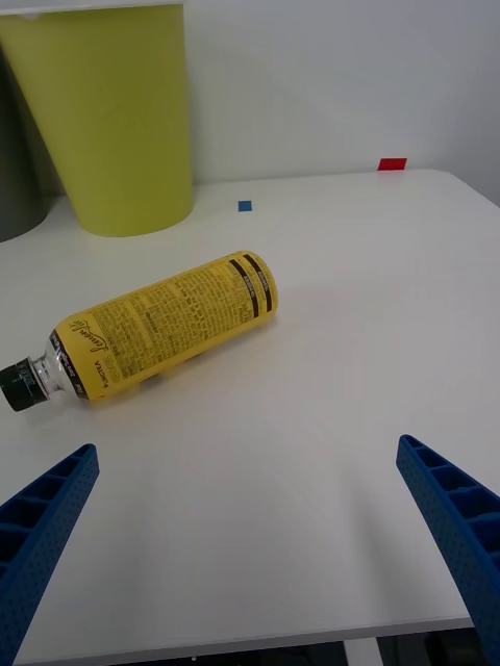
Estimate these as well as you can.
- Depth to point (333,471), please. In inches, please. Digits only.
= 9.7
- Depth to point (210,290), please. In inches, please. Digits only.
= 12.0
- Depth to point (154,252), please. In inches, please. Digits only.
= 18.8
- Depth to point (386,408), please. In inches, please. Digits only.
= 11.1
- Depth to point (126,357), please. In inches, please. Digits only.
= 10.8
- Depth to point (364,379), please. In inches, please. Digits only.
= 12.0
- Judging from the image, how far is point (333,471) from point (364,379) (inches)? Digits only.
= 3.3
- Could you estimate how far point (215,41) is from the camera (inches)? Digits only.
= 21.1
